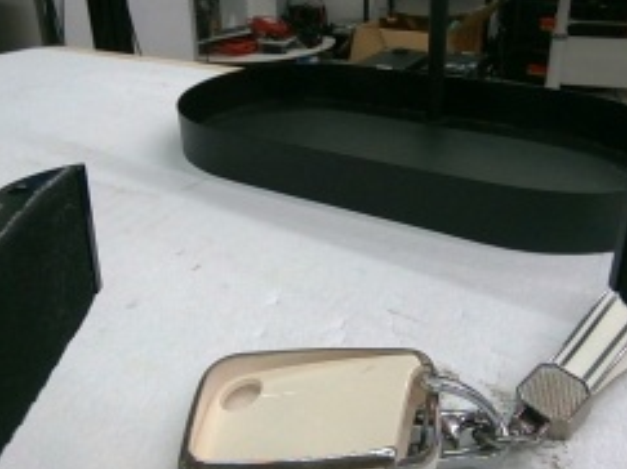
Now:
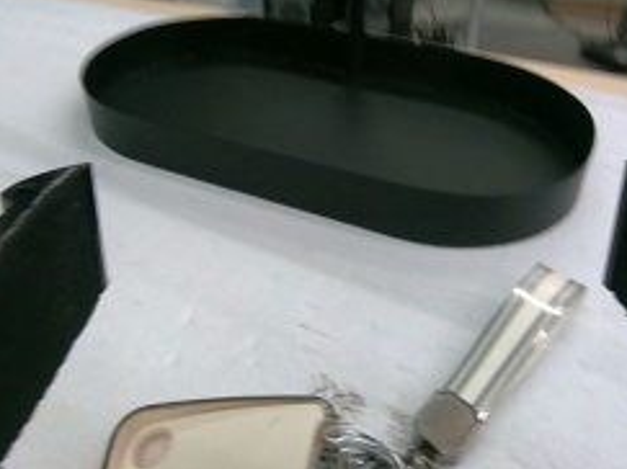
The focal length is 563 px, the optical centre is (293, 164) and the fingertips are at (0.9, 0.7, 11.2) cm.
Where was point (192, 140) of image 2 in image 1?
[279, 152]
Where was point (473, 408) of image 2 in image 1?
[581, 380]
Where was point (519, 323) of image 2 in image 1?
[620, 313]
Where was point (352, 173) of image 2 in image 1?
[438, 175]
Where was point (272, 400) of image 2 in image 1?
[366, 352]
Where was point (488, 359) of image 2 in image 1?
[592, 340]
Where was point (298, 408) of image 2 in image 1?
[393, 358]
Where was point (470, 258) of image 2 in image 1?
[565, 263]
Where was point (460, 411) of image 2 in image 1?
[567, 382]
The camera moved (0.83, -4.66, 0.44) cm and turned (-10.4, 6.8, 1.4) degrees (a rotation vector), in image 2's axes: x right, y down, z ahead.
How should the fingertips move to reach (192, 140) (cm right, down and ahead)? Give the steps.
Match in image 1: (279, 152)
Lens distortion: small
Corrected for the turn = (279, 152) rotated by (10.4, -6.8, -1.4) degrees = (209, 49)
Parallax in y = 49 − 140 = -91 px
Pixels from centre = 49 − 164 = -115 px
Depth = (focal length × move down − pixels from centre × move ahead) / parallax = (563 × (-4.66) − (-115) × 0.44) / (-91) = (-2623.58 − (-50.6)) / (-91) = -2572.98 / (-91) = 28.3 cm
Right of the camera = (x − centre x) × depth / focal length = (192 − 293) × 28.3 / 563 = -5.1 cm
Down from the camera = (y − centre y) × depth / focal length = (140 − 164) × 28.3 / 563 = -1.2 cm
Offset = (right, down, depth) − fingertips = (-5.1, -1.2, 28.3) − (0.9, 0.7, 11.2) = (-6.0, -1.9, 17.1) cm
Between the fingers? no
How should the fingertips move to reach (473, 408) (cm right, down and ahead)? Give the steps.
Match in image 1: (581, 380)
Lens distortion: small
Corrected for the turn = (581, 380) rotated by (10.4, -6.8, -1.4) degrees = (493, 256)
Parallax in y = 256 − 408 = -152 px
Pixels from centre = 256 − 164 = 92 px
Depth = (focal length × move down − pixels from centre × move ahead) / parallax = (563 × (-4.66) − 92 × 0.44) / (-152) = (-2623.58 − 40.48) / (-152) = -2664.06 / (-152) = 17.5 cm
Right of the camera = (x − centre x) × depth / focal length = (473 − 293) × 17.5 / 563 = 5.6 cm
Down from the camera = (y − centre y) × depth / focal length = (408 − 164) × 17.5 / 563 = 7.6 cm
Offset = (right, down, depth) − fingertips = (5.6, 7.6, 17.5) − (0.9, 0.7, 11.2) = (4.7, 6.9, 6.3) cm
Between the fingers? no
